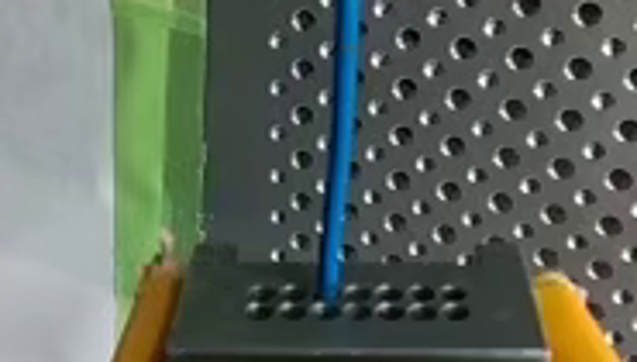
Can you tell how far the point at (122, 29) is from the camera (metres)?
roughly 0.411 metres
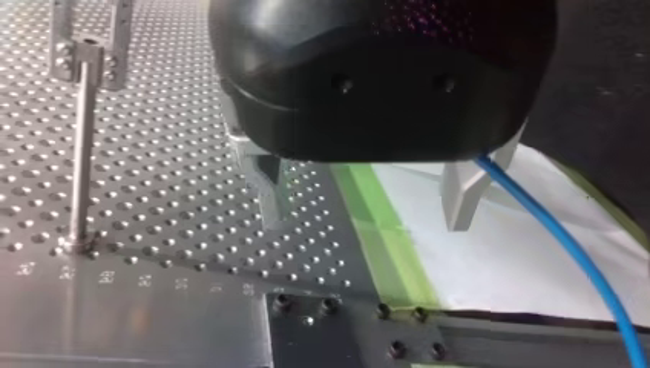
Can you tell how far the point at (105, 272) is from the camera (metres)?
roughly 0.264 metres
